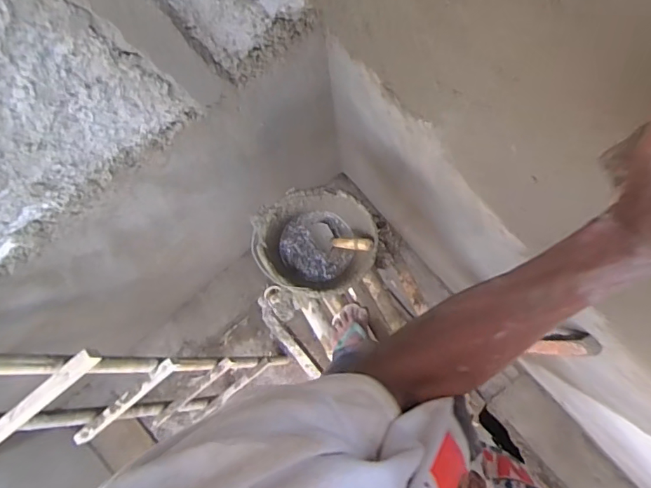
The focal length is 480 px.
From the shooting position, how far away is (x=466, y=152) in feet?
3.448

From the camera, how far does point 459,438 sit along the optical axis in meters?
0.339

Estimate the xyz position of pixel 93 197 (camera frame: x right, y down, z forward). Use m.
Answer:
(-0.554, -0.112, 1.138)

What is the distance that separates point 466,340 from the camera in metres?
0.405

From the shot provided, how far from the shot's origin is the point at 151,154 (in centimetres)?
117.0

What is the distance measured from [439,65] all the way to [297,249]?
744 millimetres

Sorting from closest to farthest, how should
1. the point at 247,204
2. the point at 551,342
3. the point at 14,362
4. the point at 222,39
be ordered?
the point at 222,39 < the point at 14,362 < the point at 551,342 < the point at 247,204

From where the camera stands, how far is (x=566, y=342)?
1440mm

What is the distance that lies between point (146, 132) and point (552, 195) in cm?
85.3

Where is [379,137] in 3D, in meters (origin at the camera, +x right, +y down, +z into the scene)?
(0.188, -0.368, 1.668)

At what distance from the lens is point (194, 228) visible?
1.897 metres

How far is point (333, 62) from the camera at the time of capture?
1.460 m

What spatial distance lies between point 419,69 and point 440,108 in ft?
0.365

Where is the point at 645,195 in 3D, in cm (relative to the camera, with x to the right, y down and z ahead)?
(23.5, -3.6, 35.7)

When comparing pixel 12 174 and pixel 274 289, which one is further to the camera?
pixel 274 289

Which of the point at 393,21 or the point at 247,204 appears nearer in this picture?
the point at 393,21

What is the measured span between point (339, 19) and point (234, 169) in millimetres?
675

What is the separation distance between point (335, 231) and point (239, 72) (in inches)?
20.78

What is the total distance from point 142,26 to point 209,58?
24.7cm

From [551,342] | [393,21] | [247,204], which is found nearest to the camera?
[393,21]

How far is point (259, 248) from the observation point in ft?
4.124

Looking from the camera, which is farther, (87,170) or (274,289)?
(274,289)

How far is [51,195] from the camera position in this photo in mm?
1024
